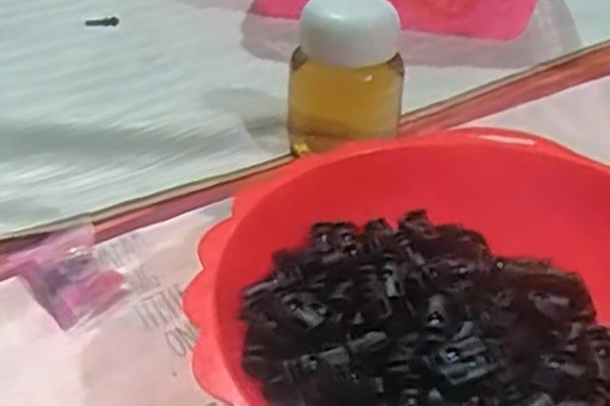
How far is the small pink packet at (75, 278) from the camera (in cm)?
41.3
